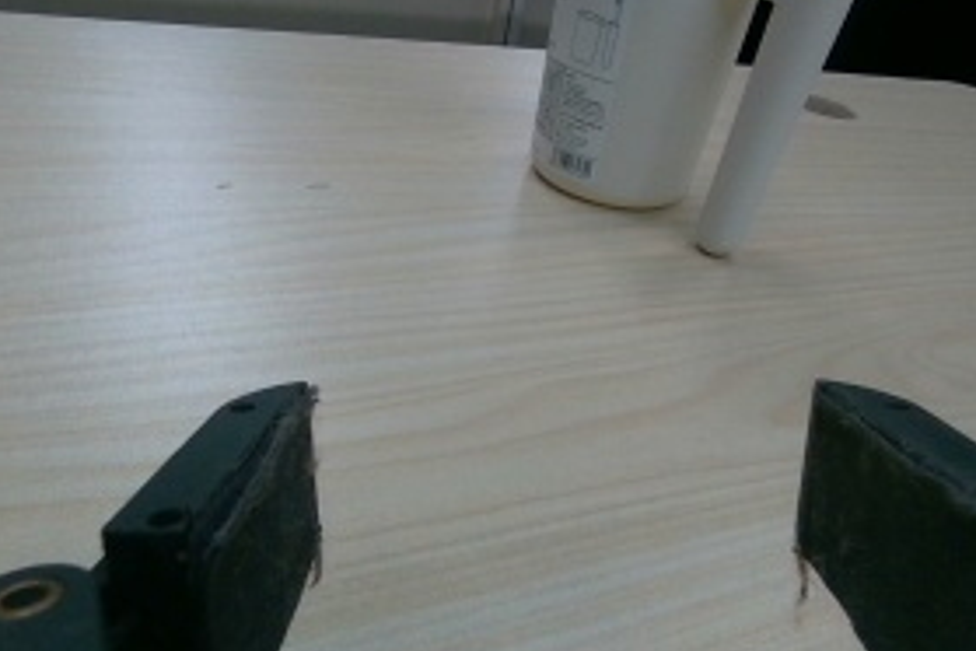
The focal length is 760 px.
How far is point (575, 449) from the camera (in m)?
0.186
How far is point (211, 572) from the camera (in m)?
0.066
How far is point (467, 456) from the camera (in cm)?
17.8
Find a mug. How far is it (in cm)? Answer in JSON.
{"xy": [634, 75], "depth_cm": 27.1}
